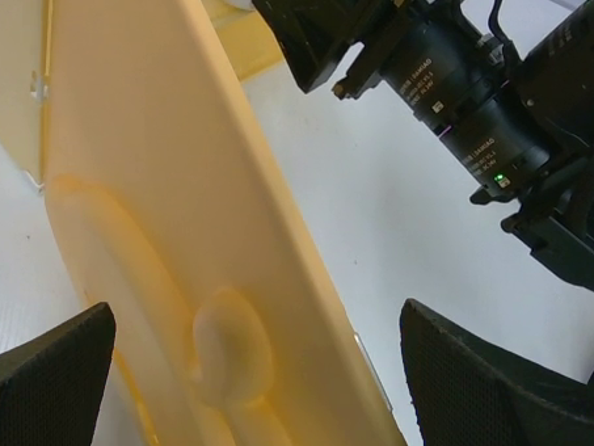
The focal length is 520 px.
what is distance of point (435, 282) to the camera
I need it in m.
Estimated at 0.603 meters.
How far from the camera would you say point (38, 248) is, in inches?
I'd estimate 16.5 inches.
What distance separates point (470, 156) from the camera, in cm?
I'd estimate 29.9 centimeters.
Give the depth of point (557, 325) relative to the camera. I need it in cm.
Close to 67.7 centimeters.
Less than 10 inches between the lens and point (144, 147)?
Yes.
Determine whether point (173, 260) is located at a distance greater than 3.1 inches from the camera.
Yes.
